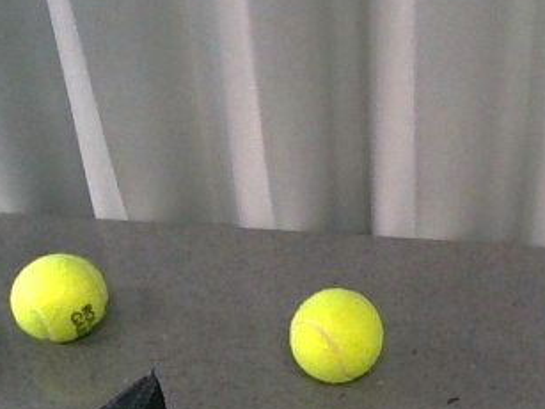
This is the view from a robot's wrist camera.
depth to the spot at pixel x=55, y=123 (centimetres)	76.7
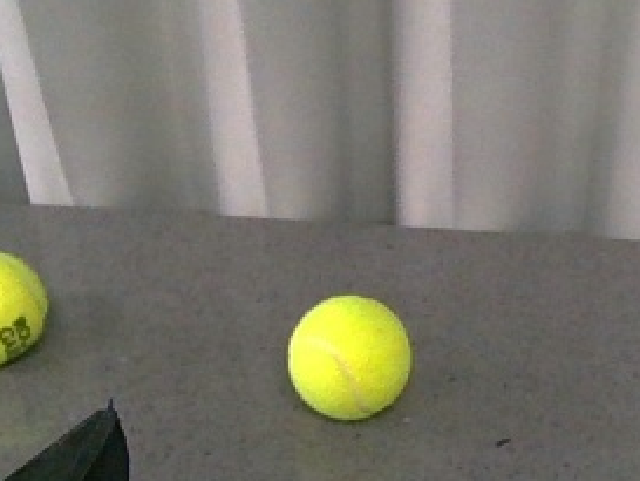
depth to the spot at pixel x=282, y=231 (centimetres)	72.3
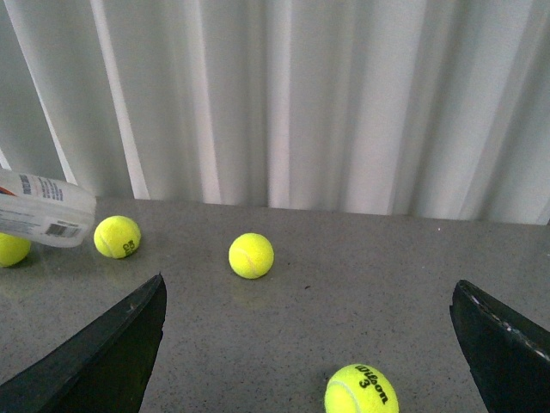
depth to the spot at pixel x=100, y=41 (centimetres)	55.9
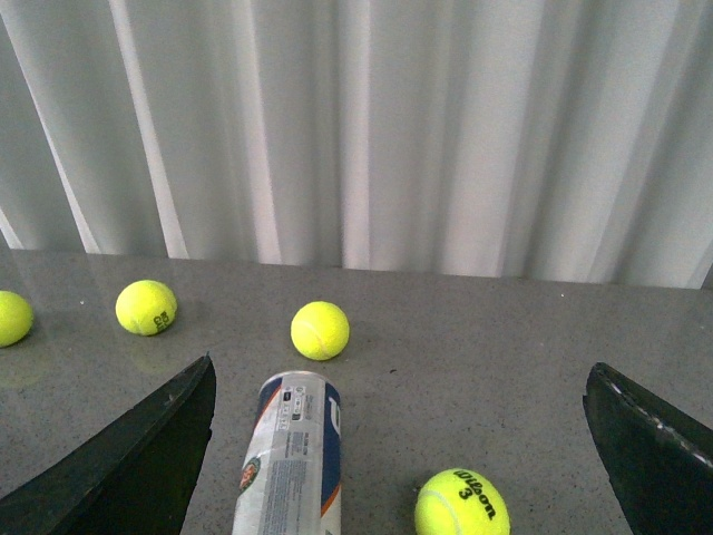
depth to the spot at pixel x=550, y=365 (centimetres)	52.7
